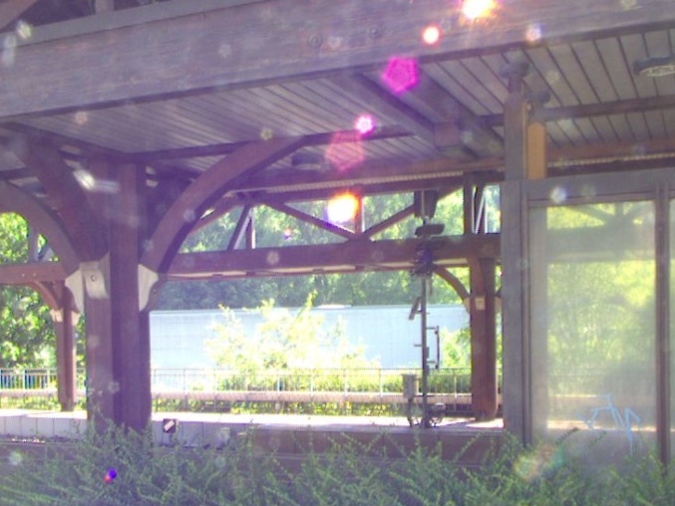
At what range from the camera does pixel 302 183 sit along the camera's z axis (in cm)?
813

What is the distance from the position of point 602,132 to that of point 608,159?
597 mm

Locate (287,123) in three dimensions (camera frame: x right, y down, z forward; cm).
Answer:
(-32, -76, 608)

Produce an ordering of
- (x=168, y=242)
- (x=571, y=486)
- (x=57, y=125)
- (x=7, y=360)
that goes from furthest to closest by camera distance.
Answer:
1. (x=7, y=360)
2. (x=168, y=242)
3. (x=57, y=125)
4. (x=571, y=486)

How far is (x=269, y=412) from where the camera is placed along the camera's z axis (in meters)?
22.6

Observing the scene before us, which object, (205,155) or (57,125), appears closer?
(57,125)

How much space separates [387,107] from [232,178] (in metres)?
1.70

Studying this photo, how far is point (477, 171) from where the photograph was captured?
25.3ft

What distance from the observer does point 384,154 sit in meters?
7.33

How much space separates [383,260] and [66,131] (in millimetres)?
13405

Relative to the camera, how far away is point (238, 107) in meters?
5.49

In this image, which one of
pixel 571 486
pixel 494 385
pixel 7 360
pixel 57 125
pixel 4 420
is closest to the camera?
pixel 571 486

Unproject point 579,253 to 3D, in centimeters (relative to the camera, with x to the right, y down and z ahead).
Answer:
(109, 1, 473)

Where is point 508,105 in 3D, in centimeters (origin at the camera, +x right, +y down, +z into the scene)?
(94, -79, 582)

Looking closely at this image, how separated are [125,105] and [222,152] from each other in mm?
2158

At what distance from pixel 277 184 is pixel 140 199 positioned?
146 cm

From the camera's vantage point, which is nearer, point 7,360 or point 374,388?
point 374,388

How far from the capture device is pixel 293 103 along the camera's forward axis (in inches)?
216

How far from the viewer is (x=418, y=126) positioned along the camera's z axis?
6.06 meters

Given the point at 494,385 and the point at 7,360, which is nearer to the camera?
the point at 494,385

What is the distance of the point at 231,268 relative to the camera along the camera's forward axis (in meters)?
20.2

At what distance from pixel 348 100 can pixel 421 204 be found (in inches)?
505

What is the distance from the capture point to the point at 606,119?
6377mm
